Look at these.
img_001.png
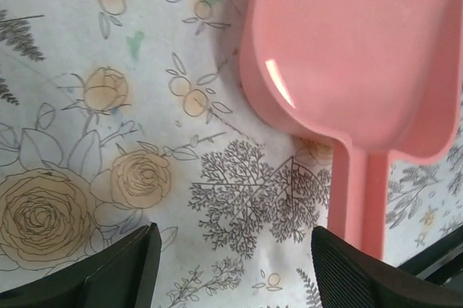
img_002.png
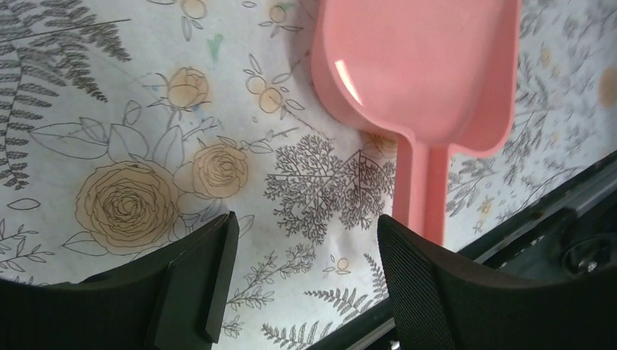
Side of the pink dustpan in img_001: right.
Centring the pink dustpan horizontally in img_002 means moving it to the left.
